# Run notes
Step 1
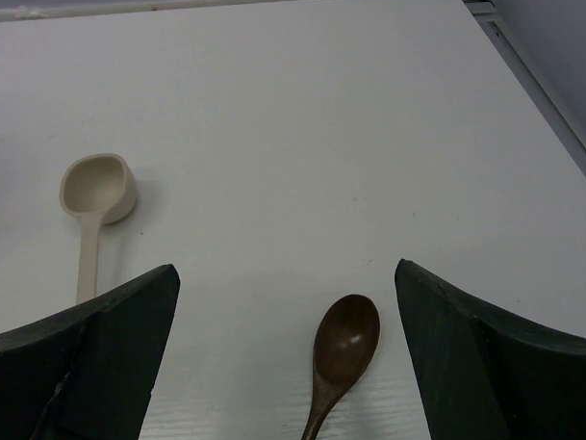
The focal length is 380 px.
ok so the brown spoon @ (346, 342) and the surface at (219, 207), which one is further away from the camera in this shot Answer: The surface at (219, 207)
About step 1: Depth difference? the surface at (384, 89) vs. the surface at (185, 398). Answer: 138 millimetres
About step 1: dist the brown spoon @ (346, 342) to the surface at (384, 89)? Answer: 231 millimetres
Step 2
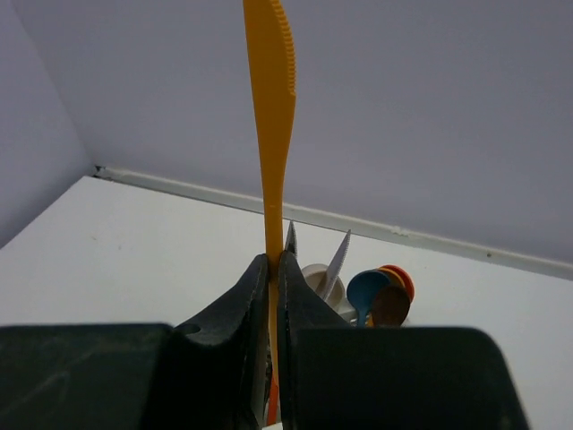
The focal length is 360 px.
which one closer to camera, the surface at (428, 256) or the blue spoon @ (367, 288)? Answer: The blue spoon @ (367, 288)
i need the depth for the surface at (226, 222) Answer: 587 millimetres
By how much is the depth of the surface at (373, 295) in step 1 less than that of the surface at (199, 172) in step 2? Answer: 425 millimetres
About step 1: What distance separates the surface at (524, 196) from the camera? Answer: 268 millimetres
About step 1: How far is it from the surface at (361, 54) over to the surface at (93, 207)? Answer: 274 millimetres
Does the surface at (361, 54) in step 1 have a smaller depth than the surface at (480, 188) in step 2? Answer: Yep
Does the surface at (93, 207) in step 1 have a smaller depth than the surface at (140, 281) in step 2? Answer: Yep
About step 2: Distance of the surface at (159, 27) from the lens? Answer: 477 millimetres
